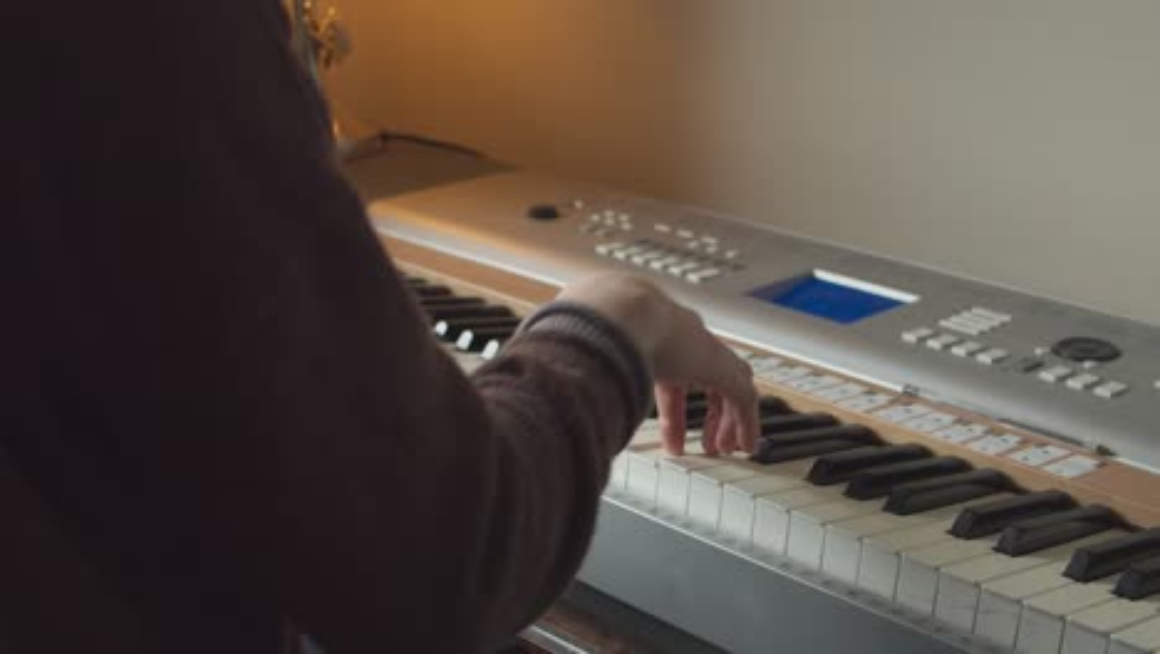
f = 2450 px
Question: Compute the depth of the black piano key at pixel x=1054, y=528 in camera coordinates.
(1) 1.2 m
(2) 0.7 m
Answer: (1) 1.2 m

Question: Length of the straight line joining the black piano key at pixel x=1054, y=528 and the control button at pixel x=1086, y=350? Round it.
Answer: 0.2 m

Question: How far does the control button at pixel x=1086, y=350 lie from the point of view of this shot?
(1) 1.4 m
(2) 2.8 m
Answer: (1) 1.4 m

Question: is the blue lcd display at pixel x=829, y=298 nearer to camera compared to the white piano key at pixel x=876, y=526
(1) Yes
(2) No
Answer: (2) No

